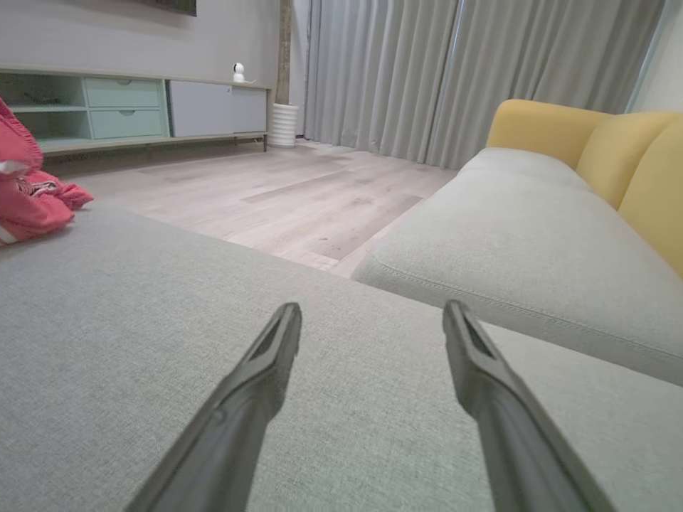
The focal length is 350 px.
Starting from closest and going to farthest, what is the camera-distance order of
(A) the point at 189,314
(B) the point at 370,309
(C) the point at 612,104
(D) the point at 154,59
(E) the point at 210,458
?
(E) the point at 210,458, (A) the point at 189,314, (B) the point at 370,309, (D) the point at 154,59, (C) the point at 612,104

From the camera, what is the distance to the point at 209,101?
2441 millimetres

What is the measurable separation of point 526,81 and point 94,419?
12.224ft

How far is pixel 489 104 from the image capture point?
3.23 meters

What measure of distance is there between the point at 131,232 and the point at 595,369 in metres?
0.51

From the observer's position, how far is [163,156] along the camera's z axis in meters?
2.51

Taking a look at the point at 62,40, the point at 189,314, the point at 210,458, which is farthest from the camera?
the point at 62,40

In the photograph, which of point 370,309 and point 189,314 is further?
point 370,309

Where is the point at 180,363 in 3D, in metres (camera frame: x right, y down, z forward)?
(-0.104, 0.070, 0.228)

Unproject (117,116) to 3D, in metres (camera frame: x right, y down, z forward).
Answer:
(-1.183, -0.732, 1.961)

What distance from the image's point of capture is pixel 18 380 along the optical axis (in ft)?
0.68

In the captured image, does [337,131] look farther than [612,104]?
Yes

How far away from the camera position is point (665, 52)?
7.054 ft

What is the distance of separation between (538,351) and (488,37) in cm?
360.3

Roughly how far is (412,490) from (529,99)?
12.007 feet

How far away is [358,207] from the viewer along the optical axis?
193.5cm

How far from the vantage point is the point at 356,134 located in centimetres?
390.8

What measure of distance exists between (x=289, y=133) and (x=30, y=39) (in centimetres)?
190.9

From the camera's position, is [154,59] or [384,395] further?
[154,59]

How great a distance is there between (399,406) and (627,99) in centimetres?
371.2

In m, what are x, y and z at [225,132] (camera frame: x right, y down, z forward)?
(-0.832, -0.882, 2.647)

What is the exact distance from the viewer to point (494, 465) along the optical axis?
0.211ft

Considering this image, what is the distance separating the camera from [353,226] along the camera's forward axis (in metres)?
1.66
